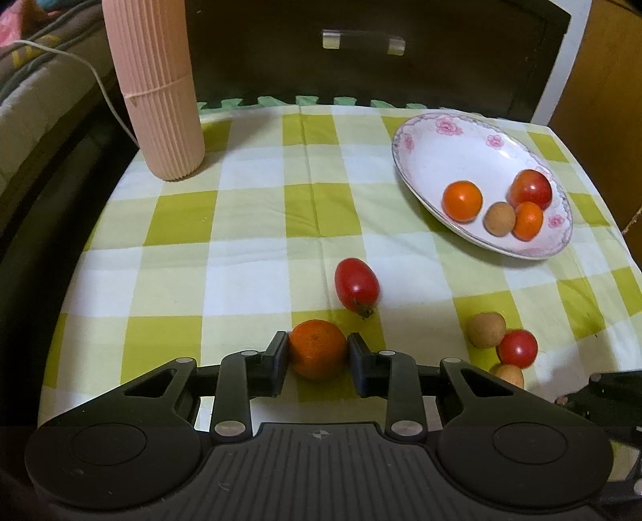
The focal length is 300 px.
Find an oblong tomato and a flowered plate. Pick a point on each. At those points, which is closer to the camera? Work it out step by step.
Oblong tomato: at (356, 285), depth ~ 17.3 cm
Flowered plate: at (421, 144), depth ~ 26.1 cm
Compare the depths: 17.3 < 26.1
Closer to the camera: oblong tomato
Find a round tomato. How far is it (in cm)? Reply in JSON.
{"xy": [518, 348], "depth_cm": 15.7}
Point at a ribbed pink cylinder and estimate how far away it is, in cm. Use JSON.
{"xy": [157, 92], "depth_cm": 16.4}
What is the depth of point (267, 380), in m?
0.103
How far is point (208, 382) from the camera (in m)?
0.093
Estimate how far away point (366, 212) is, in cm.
23.2
